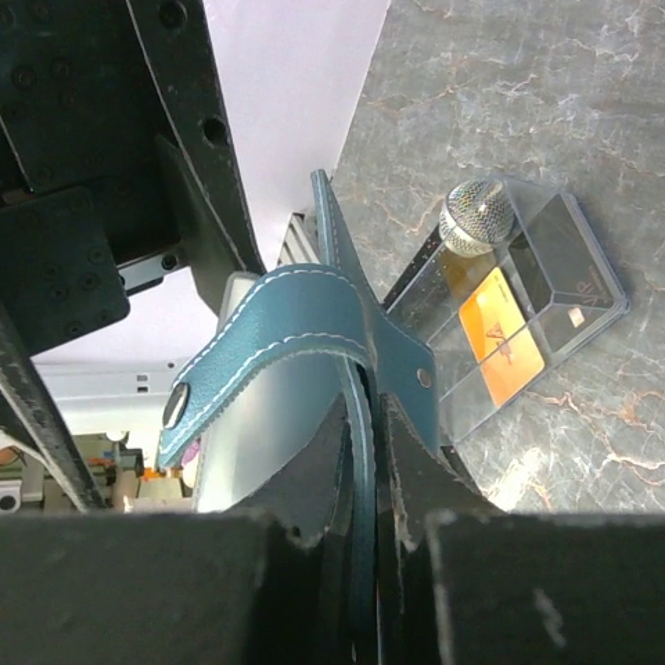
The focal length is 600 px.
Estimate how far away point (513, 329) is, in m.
0.42
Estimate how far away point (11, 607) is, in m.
0.03
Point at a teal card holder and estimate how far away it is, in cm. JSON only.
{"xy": [309, 324], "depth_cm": 10.1}
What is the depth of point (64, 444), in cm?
14.6
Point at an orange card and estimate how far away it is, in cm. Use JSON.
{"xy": [500, 330], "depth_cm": 42.9}
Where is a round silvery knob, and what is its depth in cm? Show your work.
Position in the image: (478, 215)
Edge pixels: (439, 230), (512, 206)
Size in the image = sqrt((512 - 439)^2 + (230 - 206)^2) = 77 px
True size: about 5.2 cm
Depth = focal length * true size / size in the image = 600 * 5.2 / 77 = 40.5 cm
